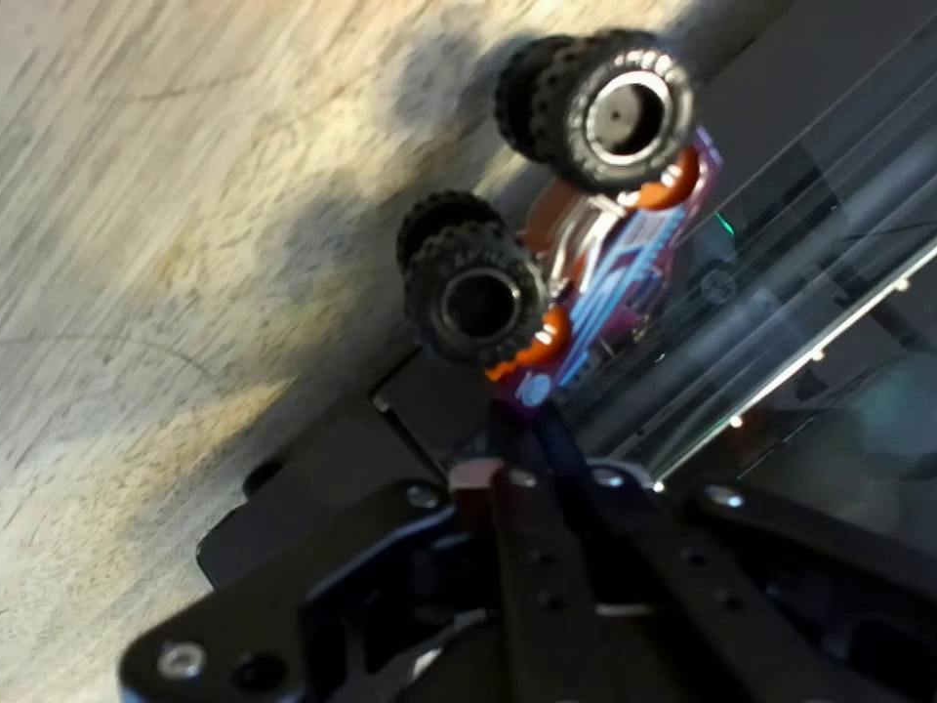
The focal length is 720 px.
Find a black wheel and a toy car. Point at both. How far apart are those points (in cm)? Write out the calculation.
Black wheel: at (475, 291), depth ≈ 13.8 cm
Toy car: at (532, 301), depth ≈ 14.0 cm
Gap across the image ≈ 1.1 cm
Depth gap = 14.0 - 13.8 = 0.2 cm
Distance = √(gap across the image² + depth gap²) = √(1.1² + 0.2²) = 1.1 cm
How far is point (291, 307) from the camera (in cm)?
18.7
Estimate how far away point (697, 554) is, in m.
0.10
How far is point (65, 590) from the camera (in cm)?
22.8
